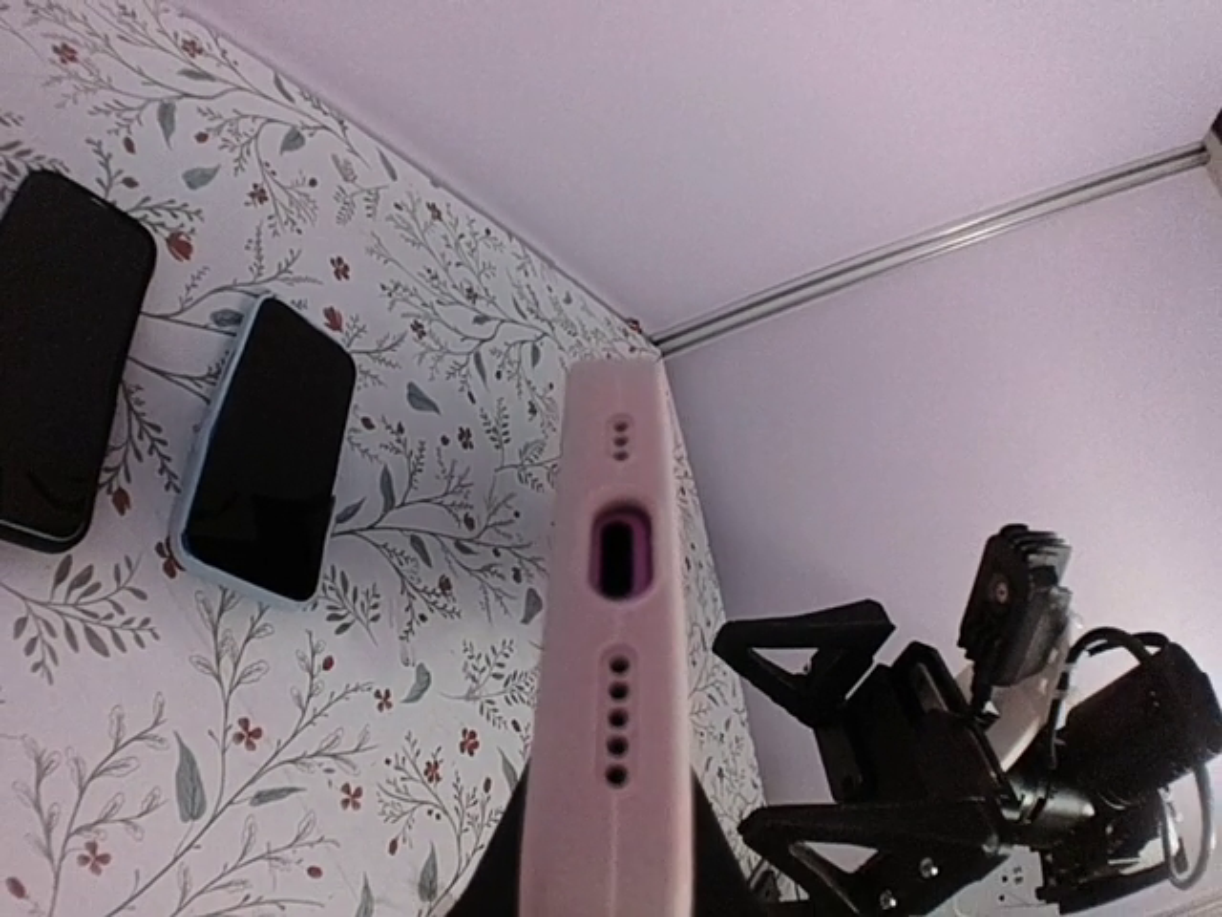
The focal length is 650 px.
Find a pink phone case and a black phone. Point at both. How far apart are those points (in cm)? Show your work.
Pink phone case: at (608, 791), depth ~ 4.8 cm
Black phone: at (79, 258), depth ~ 19.7 cm
Offset across the image ~ 23.9 cm
Depth offset = 19.7 - 4.8 = 14.9 cm
Total distance = sqrt(offset across the image**2 + depth offset**2) = sqrt(23.9**2 + 14.9**2) = 28.2 cm
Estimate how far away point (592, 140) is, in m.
0.538
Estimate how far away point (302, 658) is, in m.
0.264
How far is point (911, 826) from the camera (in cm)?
16.5
